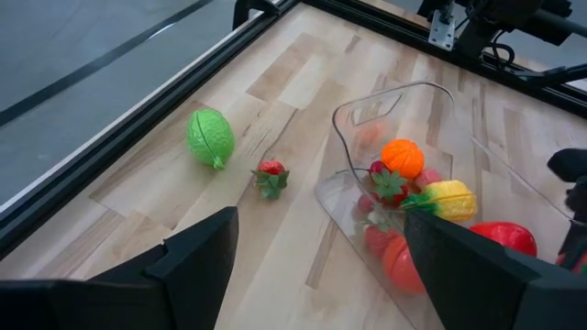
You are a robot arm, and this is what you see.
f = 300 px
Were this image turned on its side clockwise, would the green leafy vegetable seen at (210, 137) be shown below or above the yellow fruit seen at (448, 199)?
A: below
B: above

B

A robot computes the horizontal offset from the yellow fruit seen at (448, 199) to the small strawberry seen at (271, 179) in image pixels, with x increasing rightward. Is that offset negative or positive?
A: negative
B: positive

A

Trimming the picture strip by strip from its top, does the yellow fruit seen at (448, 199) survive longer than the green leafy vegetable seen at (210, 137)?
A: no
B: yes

B

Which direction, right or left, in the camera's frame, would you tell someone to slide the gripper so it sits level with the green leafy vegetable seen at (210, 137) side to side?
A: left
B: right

A

